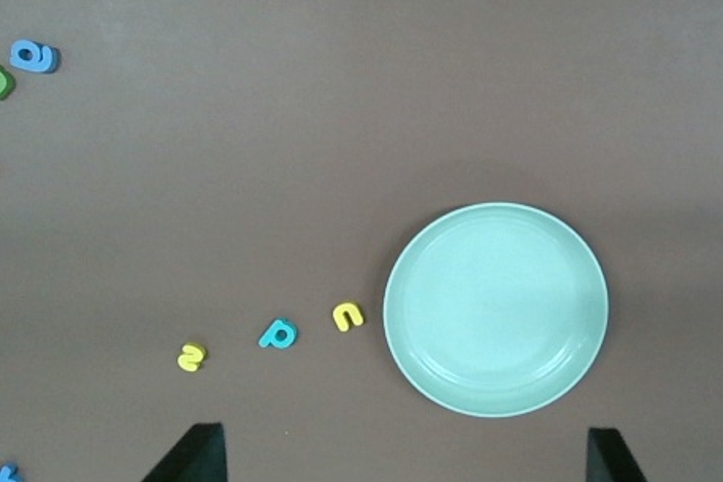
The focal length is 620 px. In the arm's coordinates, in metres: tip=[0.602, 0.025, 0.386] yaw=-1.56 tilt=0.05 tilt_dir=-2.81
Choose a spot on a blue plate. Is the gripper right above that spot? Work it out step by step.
Blue plate: at (497, 294)
Spot straight below the gripper: (429, 221)
Offset right in the picture: about 0.060 m
Offset up in the picture: about -0.072 m
Picture right, in the arm's axes = (cos(yaw), sin(yaw)) = (cos(-1.56), sin(-1.56)) = (0.011, -1.000)
Picture up, in the arm's axes = (-sin(yaw), cos(yaw)) = (1.000, 0.011)
Move = offset right * picture right + offset up * picture up = 0.060 * (0.011, -1.000) + (-0.072) * (1.000, 0.011) = (-0.071, -0.061) m
New position = tip + move = (0.602, 0.025) + (-0.071, -0.061) = (0.531, -0.036) m
Distance to move = sqrt((-0.071)^2 + (-0.061)^2) = 0.094 m
Lined up (within 0.02 m)? 0.094 >= 0.02, so no
